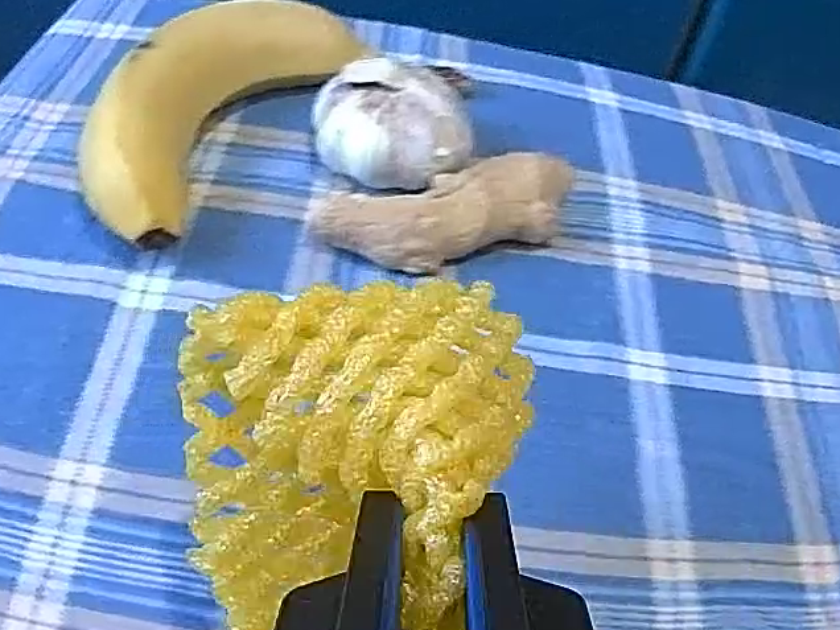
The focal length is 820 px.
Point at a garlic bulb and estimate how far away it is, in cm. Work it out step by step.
Location: (388, 120)
Endpoints: (313, 122), (469, 122)
Apparent size = 469 - 313 = 156 px
Physical size ≈ 5.2 cm
Depth = focal length · physical size / apparent size = 820 · 5.2 / 156 = 27.3 cm
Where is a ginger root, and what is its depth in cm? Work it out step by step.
Location: (498, 198)
Endpoints: (436, 177), (455, 258)
Apparent size = √((455 - 436)² + (258 - 177)²) = 83 px
Physical size ≈ 2.7 cm
Depth = focal length · physical size / apparent size = 820 · 2.7 / 83 = 26.7 cm
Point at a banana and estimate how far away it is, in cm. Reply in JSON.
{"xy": [227, 49], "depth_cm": 27.9}
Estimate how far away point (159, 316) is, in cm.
22.4
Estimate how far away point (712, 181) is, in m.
0.322
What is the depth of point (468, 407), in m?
0.126
